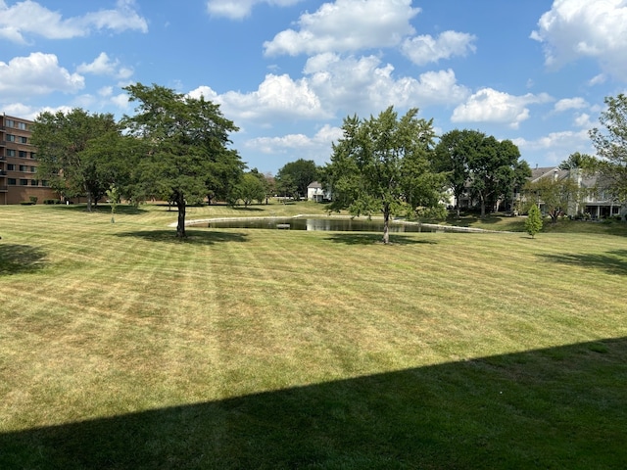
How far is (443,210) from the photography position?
31734 millimetres

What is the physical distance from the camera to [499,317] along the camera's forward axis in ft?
38.8

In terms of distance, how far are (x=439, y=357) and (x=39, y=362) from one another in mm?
7919

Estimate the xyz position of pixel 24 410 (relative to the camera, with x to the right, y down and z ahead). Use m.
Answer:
(-4.33, 2.63, 6.12)

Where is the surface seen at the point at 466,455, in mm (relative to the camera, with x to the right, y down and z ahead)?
(1956, 2819, 5215)

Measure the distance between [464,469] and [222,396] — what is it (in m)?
3.81

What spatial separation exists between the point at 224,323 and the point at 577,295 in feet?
41.7

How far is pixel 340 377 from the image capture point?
7613 mm

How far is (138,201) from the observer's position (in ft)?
86.5

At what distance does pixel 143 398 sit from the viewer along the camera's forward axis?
261 inches

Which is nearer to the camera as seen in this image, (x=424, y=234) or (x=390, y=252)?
(x=390, y=252)

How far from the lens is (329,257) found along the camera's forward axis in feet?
77.7

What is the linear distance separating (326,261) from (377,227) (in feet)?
143

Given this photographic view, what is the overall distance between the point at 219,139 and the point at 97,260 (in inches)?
489

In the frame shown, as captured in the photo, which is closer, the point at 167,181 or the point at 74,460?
the point at 74,460

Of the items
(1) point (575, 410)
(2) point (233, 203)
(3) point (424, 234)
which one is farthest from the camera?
(3) point (424, 234)

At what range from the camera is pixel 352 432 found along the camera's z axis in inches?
227

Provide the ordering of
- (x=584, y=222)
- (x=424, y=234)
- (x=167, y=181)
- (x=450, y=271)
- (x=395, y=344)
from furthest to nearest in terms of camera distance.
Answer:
(x=584, y=222) > (x=424, y=234) > (x=167, y=181) > (x=450, y=271) > (x=395, y=344)

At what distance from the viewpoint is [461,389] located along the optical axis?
727 centimetres

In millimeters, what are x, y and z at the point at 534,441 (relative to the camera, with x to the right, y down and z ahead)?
(3019, 2818, 5586)

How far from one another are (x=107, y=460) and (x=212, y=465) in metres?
1.33

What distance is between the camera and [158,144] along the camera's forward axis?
26453 mm
